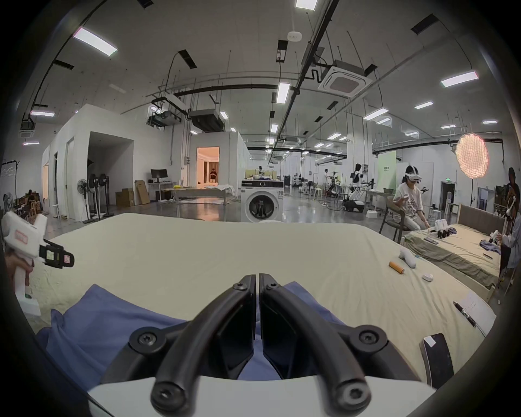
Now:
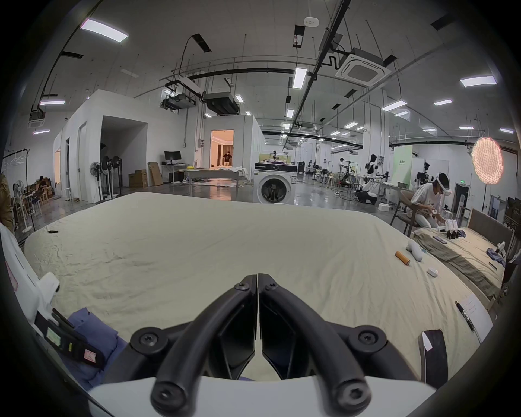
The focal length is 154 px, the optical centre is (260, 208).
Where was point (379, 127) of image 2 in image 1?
[362, 136]
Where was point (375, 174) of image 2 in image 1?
[360, 183]
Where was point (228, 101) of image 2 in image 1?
[213, 118]
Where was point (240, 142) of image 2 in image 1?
[225, 159]
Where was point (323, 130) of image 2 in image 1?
[307, 143]
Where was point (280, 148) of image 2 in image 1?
[266, 163]
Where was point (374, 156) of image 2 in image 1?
[358, 165]
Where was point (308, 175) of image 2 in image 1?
[295, 188]
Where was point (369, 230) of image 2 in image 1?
[360, 242]
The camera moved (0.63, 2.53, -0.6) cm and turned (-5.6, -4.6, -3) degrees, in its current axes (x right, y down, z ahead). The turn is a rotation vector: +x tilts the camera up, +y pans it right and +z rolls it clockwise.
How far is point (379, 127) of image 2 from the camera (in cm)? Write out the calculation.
In image 1: (362, 136)
Lens distortion: too large to triangulate
Depth by eye ≈ 489.4 cm
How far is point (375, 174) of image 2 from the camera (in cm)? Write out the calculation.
In image 1: (360, 183)
Lens distortion: too large to triangulate
Depth by eye ≈ 378.6 cm
